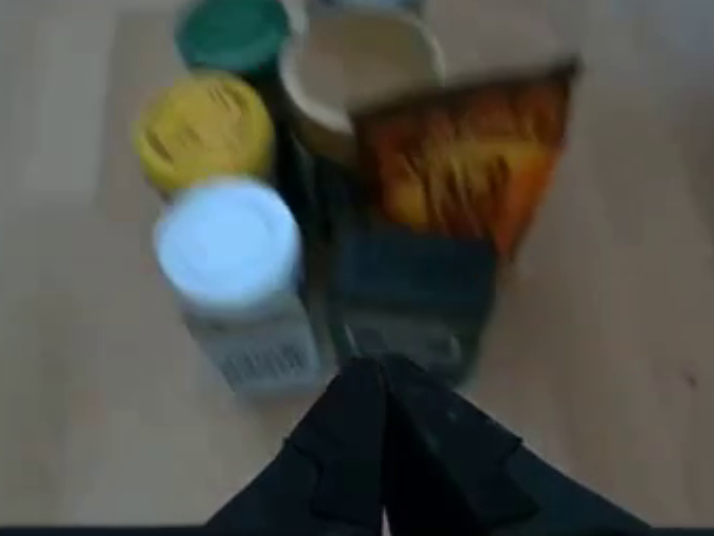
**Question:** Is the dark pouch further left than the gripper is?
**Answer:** Nope.

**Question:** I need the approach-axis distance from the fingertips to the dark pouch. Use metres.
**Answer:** 0.152 m more.

